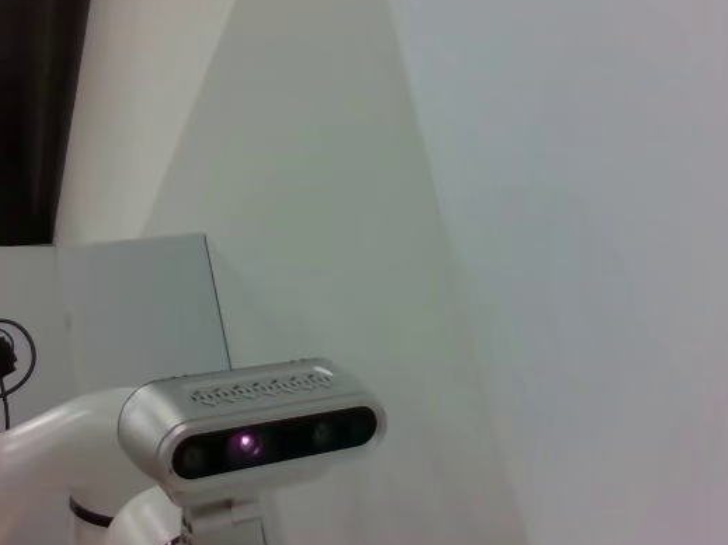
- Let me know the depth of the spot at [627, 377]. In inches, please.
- About 28.8 in.
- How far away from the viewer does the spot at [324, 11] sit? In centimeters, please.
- About 136.8 cm.
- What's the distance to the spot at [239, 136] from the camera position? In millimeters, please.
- About 1807 mm.
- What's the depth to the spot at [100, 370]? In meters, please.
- About 1.959 m.
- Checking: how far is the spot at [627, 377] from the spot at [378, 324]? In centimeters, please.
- About 51.5 cm.
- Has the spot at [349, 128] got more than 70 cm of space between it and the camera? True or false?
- True.
